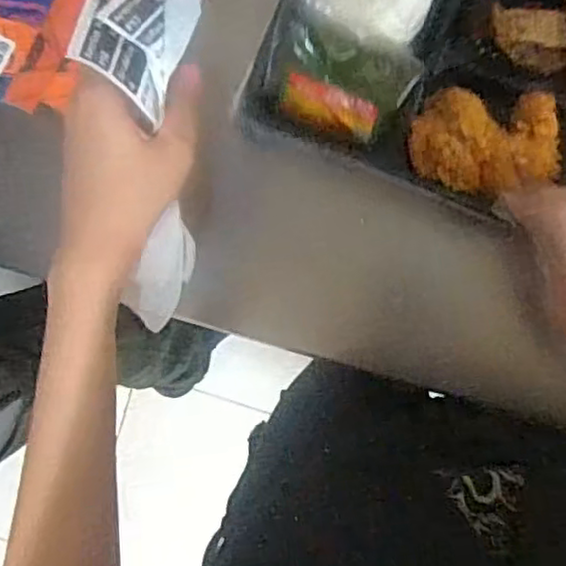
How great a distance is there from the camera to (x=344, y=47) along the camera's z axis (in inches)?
17.19

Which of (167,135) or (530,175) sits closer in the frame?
(167,135)

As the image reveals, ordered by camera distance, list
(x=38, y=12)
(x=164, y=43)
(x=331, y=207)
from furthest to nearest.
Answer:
(x=331, y=207) → (x=38, y=12) → (x=164, y=43)

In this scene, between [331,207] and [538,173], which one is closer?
[538,173]

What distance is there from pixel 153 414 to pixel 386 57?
103.4cm

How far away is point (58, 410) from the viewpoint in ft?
1.02

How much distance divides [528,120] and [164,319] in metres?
0.25

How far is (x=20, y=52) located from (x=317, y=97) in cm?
18.9

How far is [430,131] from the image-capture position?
0.43 meters

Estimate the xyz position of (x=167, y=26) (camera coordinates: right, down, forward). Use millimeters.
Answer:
(-53, -118, 309)

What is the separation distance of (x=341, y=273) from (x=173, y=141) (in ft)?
1.22

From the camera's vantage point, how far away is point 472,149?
432mm

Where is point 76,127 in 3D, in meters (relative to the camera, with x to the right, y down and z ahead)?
(-0.099, -0.075, 0.323)

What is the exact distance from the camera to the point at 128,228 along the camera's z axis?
319mm

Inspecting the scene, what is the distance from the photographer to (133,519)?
1.31 metres

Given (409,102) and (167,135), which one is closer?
(167,135)

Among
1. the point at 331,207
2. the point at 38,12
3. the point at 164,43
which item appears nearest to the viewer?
the point at 164,43

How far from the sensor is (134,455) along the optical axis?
1319 millimetres

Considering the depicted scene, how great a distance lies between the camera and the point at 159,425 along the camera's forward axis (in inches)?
52.69

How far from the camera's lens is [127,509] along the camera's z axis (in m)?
1.31

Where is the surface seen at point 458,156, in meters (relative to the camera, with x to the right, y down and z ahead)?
(0.110, -0.079, 0.428)

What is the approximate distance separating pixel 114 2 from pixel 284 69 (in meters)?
0.16

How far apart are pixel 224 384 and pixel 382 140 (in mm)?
986
